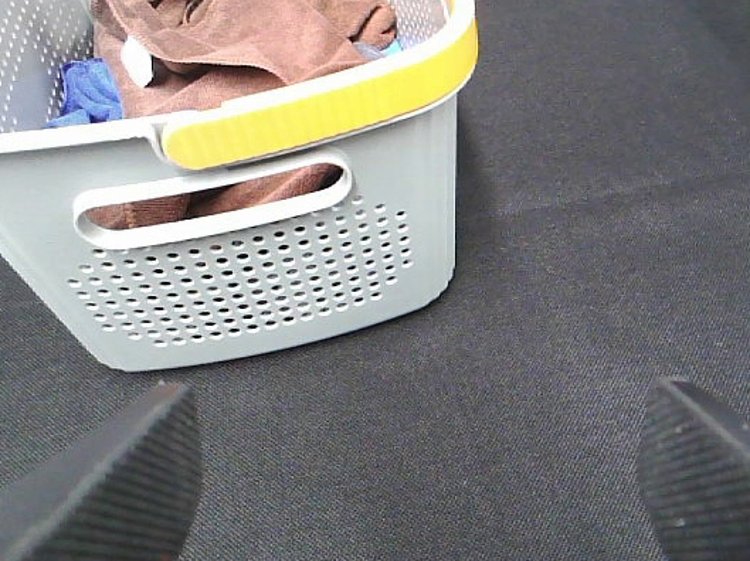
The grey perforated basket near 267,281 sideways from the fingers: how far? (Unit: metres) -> 0.076 metres to the left.
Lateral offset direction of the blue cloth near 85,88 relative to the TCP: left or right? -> Left.
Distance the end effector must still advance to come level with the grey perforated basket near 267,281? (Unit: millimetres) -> 239 millimetres.
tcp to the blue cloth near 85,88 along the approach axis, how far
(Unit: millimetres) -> 388 millimetres.
